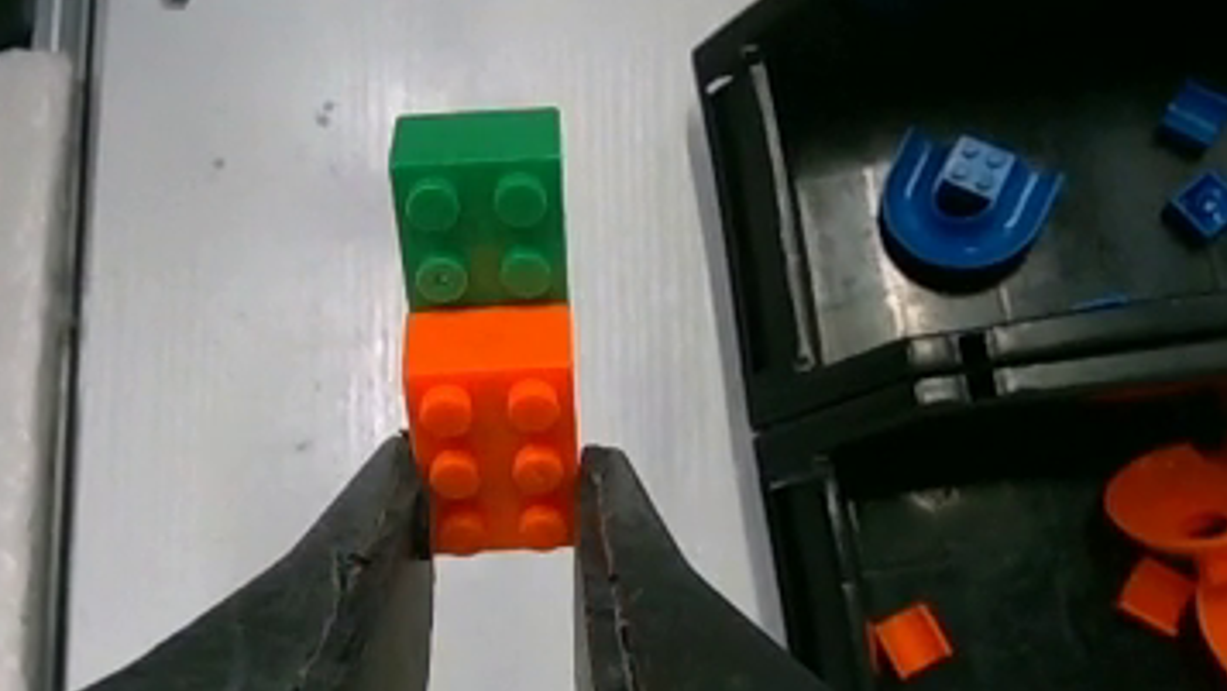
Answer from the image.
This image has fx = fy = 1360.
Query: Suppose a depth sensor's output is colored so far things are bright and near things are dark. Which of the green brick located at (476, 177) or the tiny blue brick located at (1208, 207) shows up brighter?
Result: The tiny blue brick.
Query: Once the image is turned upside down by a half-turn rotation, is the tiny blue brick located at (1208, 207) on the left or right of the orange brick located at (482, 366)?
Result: Left.
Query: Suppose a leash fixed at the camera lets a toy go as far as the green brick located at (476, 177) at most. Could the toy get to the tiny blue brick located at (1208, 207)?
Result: No.
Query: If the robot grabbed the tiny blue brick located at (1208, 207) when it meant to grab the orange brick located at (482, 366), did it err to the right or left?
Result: Right.
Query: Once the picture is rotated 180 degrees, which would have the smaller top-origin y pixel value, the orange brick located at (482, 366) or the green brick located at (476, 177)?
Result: The orange brick.
